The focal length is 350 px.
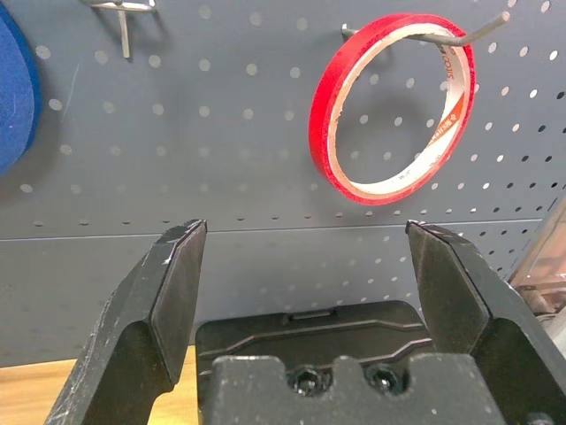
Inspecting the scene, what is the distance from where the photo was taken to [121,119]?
7.48 inches

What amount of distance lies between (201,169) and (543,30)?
230 millimetres

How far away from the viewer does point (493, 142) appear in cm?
25.9

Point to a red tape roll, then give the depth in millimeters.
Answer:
[393, 112], 225 millimeters

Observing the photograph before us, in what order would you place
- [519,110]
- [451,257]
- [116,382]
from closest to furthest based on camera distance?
[116,382]
[451,257]
[519,110]

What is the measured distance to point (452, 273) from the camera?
95mm

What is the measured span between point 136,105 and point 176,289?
0.432ft

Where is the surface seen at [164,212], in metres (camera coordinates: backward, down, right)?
(-0.227, 0.001, -0.074)

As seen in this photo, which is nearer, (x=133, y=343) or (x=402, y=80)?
(x=133, y=343)

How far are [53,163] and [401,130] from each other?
21.2 cm

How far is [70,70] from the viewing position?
17.2cm

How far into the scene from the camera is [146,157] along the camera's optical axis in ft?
0.671

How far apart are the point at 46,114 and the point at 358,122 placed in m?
0.176

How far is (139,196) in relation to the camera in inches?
8.52

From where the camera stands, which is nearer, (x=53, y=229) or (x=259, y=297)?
(x=53, y=229)

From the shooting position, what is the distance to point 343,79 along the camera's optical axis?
14.4 centimetres

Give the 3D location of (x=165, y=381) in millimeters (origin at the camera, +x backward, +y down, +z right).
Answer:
(-88, 43, -28)

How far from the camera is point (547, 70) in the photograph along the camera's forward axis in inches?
9.26
